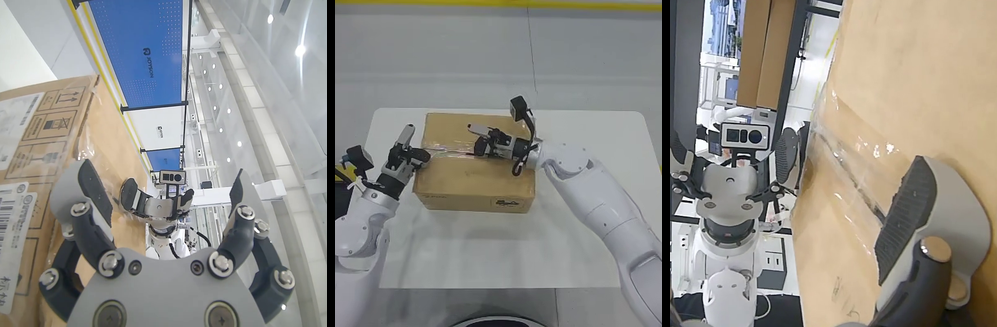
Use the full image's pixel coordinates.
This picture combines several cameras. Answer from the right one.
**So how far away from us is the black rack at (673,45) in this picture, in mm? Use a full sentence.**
Along the camera's viewing axis, the black rack at (673,45) is 653 mm out.

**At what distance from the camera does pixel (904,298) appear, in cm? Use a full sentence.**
The estimated depth of pixel (904,298) from the camera is 6.9 cm.

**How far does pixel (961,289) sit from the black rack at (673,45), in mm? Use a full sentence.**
The actual distance between the black rack at (673,45) and pixel (961,289) is close to 799 mm.

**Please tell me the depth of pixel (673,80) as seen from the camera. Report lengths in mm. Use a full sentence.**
The distance from the camera to pixel (673,80) is 686 mm.

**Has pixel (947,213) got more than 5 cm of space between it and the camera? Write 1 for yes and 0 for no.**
1

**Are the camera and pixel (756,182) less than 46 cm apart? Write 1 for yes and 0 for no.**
1

